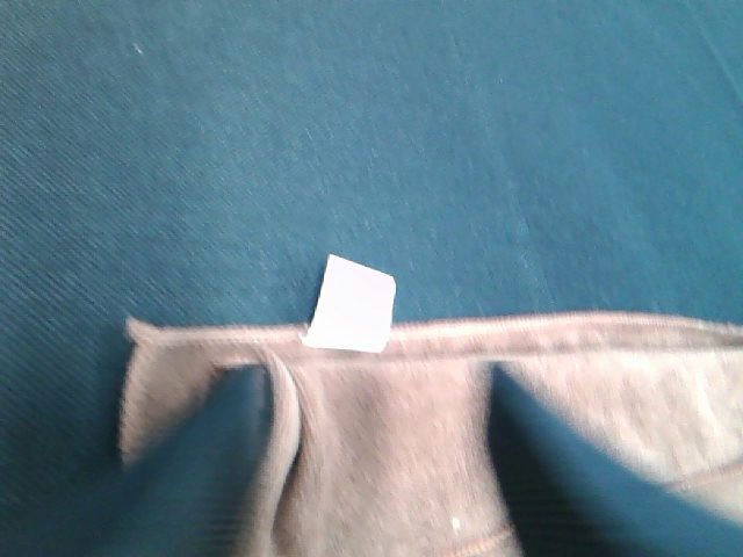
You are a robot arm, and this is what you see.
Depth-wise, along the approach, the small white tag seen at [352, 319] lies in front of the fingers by 9 centimetres.
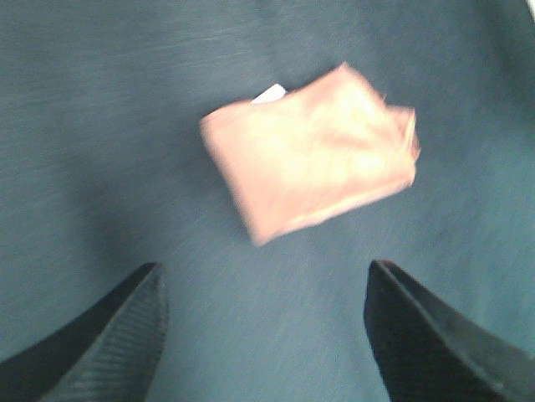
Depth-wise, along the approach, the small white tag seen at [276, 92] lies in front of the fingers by 31 centimetres.
